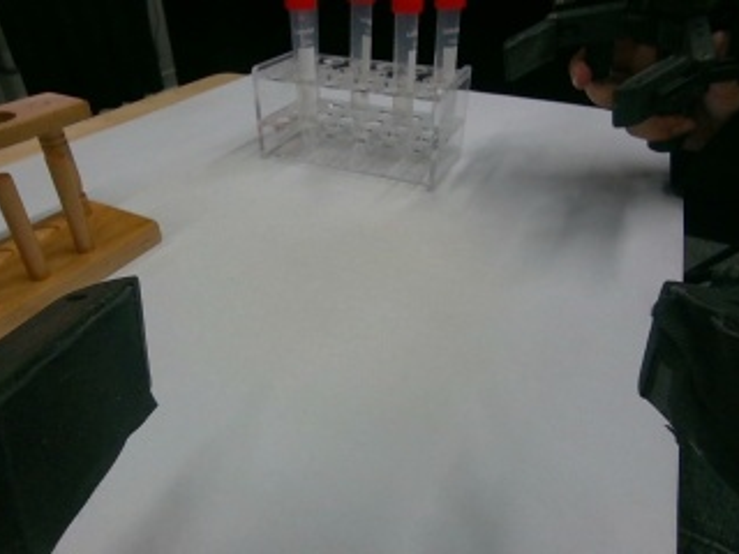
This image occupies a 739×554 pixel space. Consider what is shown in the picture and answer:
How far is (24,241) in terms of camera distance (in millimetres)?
241

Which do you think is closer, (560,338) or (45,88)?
(560,338)

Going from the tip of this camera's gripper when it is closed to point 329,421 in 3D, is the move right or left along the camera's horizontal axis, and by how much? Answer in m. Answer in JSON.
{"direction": "left", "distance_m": 0.021}

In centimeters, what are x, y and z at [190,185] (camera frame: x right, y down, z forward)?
(-13.9, -7.1, 38.3)

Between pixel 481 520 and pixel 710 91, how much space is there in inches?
12.69

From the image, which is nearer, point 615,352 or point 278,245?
point 615,352

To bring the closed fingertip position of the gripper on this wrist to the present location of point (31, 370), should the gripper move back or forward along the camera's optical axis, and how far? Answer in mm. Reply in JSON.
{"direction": "back", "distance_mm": 54}

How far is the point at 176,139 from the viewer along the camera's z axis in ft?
1.509

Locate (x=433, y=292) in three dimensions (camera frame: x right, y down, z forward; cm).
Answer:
(3.5, 0.8, 28.1)

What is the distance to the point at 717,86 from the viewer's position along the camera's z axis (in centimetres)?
33.3

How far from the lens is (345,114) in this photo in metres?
0.388

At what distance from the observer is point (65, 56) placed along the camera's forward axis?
6.741 feet

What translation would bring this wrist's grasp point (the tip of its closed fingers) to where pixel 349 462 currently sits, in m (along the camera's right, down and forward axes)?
(-0.012, 0.063, 0.078)

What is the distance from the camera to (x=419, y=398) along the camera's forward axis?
0.715ft

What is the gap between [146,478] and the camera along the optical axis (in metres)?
0.183

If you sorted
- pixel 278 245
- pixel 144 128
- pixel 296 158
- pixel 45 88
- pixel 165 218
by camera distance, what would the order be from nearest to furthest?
pixel 278 245 < pixel 165 218 < pixel 296 158 < pixel 144 128 < pixel 45 88

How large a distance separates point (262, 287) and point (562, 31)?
259 mm

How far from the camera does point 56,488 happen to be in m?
0.064

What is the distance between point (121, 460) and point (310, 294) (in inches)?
4.90

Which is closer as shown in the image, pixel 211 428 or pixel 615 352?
pixel 211 428

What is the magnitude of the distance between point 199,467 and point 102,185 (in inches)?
11.00

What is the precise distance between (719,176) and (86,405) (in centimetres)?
43.5

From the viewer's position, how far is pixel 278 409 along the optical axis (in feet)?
0.694

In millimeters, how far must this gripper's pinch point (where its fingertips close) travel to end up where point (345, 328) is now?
143

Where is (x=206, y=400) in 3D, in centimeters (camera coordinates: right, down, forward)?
(-7.1, 5.4, 21.4)

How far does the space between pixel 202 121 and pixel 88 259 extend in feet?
0.907

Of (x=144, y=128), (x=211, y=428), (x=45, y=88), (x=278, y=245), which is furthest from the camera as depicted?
(x=45, y=88)
